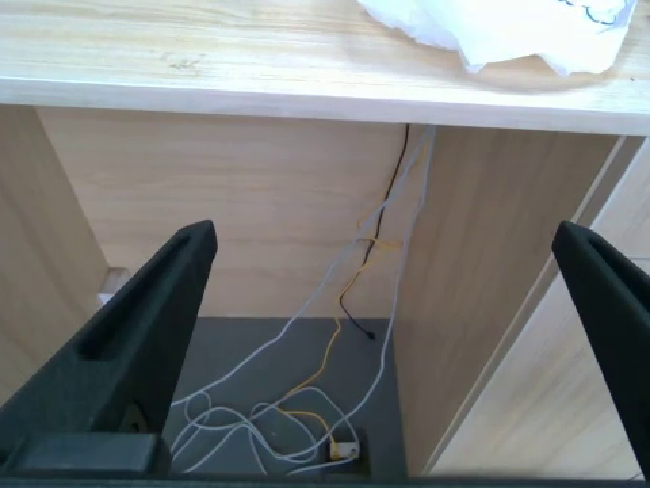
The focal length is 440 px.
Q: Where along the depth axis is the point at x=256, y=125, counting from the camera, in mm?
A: about 876 millimeters
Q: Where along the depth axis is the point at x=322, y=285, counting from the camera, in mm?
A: about 1197 millimeters
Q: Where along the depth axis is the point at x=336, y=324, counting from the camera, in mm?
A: about 1276 millimeters
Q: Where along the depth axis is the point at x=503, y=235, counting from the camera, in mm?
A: about 553 millimeters
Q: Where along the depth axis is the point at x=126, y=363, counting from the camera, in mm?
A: about 83 millimeters
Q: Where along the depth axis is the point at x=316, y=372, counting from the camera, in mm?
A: about 1189 millimeters
